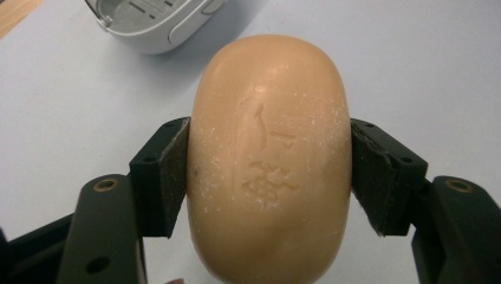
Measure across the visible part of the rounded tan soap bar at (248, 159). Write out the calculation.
True size ~ 5.8 cm
Endpoints: (188, 159), (350, 159)
Apparent size = 350 - 188 = 162 px
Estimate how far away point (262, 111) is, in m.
0.083
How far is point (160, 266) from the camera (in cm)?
18.9
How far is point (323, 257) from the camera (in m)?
0.086
